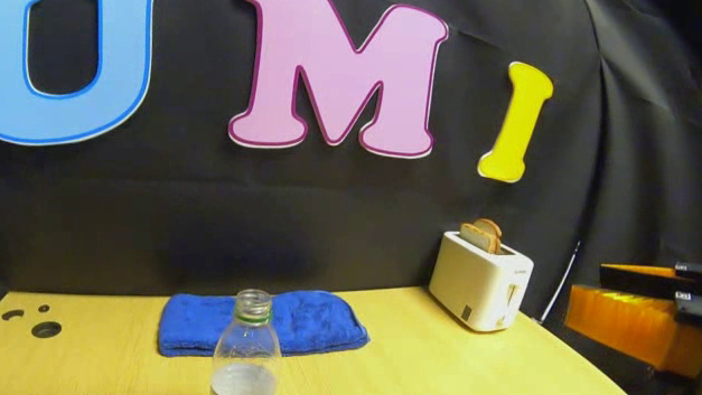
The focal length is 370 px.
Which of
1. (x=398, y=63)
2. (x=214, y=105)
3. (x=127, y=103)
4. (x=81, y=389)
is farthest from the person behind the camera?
(x=398, y=63)

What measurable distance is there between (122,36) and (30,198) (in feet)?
1.00

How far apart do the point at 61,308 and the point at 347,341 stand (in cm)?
49.0

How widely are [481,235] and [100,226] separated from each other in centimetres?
72.1

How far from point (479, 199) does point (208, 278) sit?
582 millimetres

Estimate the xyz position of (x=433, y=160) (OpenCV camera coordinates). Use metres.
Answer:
(0.159, -0.079, 0.665)

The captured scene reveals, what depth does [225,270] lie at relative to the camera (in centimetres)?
56.2

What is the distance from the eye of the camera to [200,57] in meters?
0.43

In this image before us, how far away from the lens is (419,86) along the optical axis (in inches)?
23.16

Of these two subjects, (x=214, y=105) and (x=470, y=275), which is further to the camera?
(x=470, y=275)

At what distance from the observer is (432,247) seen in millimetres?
759

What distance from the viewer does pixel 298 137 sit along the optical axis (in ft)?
1.73

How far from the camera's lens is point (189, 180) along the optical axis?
1.575 ft

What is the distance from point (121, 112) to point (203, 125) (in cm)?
11.4

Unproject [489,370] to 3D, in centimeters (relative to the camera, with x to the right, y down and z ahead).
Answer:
(26.2, 29.6, 50.9)

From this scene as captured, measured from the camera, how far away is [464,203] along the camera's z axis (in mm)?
744

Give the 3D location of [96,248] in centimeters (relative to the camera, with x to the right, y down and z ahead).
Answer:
(-38.6, 8.4, 45.3)

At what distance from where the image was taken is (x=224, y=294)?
58.0 cm

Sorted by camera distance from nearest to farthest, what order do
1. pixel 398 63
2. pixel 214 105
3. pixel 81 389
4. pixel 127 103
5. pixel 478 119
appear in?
pixel 81 389 < pixel 127 103 < pixel 214 105 < pixel 398 63 < pixel 478 119

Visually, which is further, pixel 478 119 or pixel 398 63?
pixel 478 119

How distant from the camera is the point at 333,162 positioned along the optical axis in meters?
0.57

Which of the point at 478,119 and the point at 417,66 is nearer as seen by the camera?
the point at 417,66

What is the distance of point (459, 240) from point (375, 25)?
506 mm
